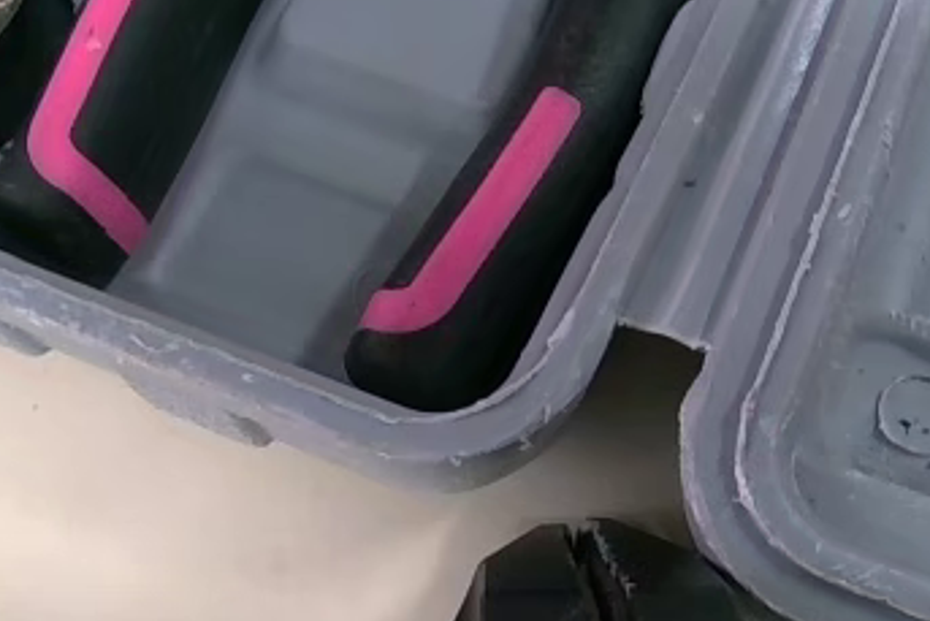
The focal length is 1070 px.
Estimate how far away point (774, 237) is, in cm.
8.4
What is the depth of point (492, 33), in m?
0.108
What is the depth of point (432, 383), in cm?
8.8
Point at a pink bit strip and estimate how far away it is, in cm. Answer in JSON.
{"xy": [413, 307], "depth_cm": 8.9}
